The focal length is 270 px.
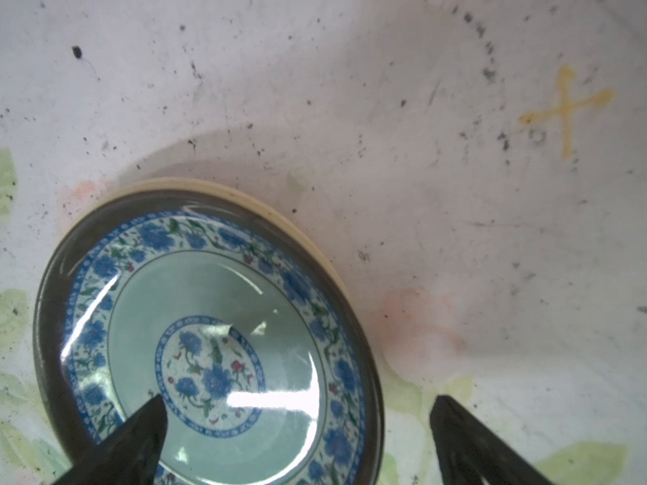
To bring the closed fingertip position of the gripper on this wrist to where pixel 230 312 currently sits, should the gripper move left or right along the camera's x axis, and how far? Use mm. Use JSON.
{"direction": "left", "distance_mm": 28}

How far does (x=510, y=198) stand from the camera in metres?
0.105

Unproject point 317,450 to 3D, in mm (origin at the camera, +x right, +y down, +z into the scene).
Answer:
(-3, 78, 105)

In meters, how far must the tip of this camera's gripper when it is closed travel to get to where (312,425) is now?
0.021

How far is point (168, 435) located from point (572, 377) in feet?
0.575

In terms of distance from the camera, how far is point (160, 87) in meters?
0.111

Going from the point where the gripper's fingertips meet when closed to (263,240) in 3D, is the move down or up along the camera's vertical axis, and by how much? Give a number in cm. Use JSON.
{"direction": "up", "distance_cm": 5.6}

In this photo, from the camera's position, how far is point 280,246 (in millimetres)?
88

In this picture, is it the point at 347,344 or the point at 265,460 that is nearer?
the point at 347,344

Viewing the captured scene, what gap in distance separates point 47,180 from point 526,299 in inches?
8.61

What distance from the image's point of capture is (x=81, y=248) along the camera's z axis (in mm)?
102

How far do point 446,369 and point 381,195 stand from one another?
74mm

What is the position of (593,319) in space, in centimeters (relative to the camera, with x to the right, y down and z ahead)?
(10.0, 2.7, 10.9)

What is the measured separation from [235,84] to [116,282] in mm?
94

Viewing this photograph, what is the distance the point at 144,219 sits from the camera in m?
0.097

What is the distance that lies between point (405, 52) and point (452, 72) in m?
0.017

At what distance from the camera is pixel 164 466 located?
12.1 centimetres

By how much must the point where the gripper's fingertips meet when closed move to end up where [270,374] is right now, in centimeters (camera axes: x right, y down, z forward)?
(-1.2, -0.4, 1.6)

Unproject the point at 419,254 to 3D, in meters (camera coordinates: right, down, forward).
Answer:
(0.037, 0.005, 0.111)

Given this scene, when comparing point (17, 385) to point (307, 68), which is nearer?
point (307, 68)

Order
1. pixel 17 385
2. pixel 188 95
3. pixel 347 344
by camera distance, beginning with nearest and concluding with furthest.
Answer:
pixel 347 344 → pixel 188 95 → pixel 17 385

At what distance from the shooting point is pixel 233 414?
0.370 ft

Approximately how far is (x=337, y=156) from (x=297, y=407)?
0.312 ft

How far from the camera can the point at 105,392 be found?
4.73 inches

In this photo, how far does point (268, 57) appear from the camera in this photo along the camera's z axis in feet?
0.346

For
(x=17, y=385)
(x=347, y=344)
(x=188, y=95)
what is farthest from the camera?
(x=17, y=385)
